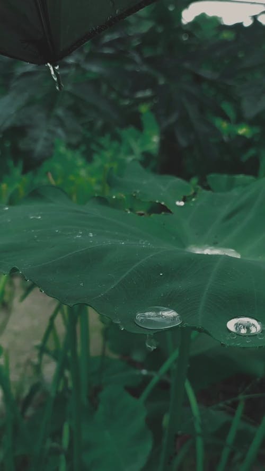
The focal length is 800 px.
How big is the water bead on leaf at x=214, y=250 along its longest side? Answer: around 46 mm
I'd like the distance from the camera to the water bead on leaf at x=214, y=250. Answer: around 686 mm
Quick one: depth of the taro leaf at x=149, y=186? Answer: around 807 mm
